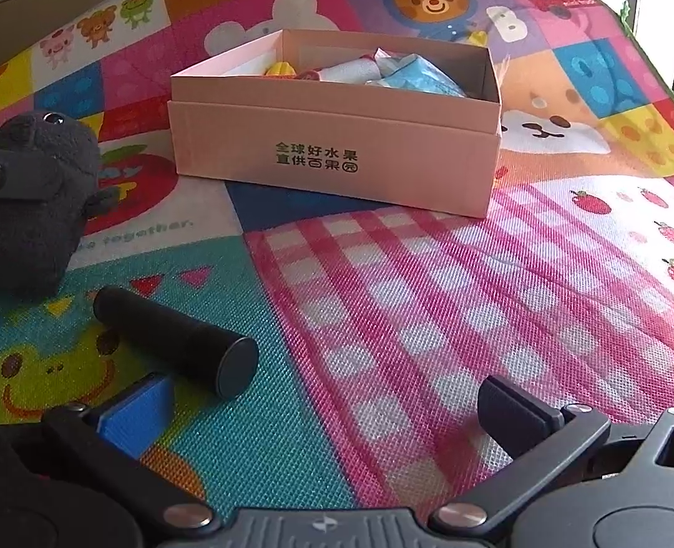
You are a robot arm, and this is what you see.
<question>What's the distance to the point at (307,428) from the camera position? Measure in millimetres. Return JSON.</question>
<answer>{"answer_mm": 148}</answer>
<question>What's the distance to the colourful mat at (442,284) from the camera position? Measure in millimetres. Return JSON.</question>
<answer>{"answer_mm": 207}</answer>
<question>What's the distance to the point at (274,50) from the camera position? Measure in millimetres. Return JSON.</question>
<answer>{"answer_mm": 392}</answer>
<question>What's the distance to the point at (339,20) from the camera position? Measure in millimetres. Return JSON.</question>
<answer>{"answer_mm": 452}</answer>
